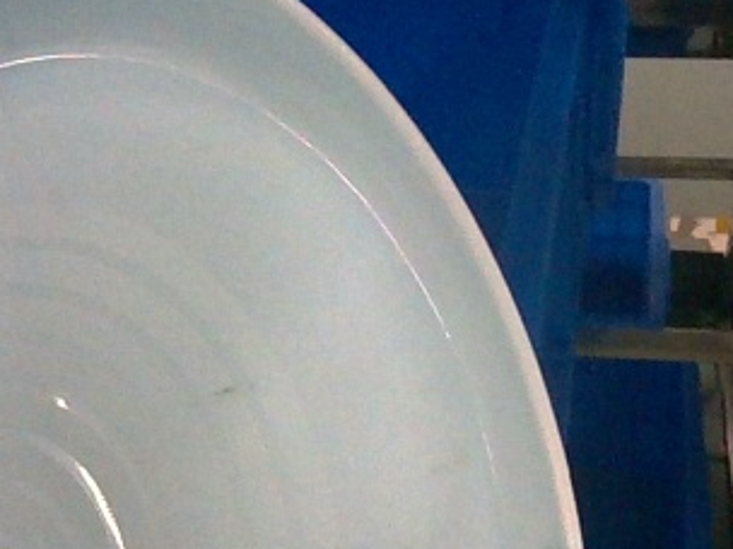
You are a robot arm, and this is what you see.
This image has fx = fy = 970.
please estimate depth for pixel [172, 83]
13.0 cm

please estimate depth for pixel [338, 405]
11.6 cm

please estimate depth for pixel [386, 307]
11.2 cm

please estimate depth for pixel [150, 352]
13.1 cm

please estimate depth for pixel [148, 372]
13.1 cm

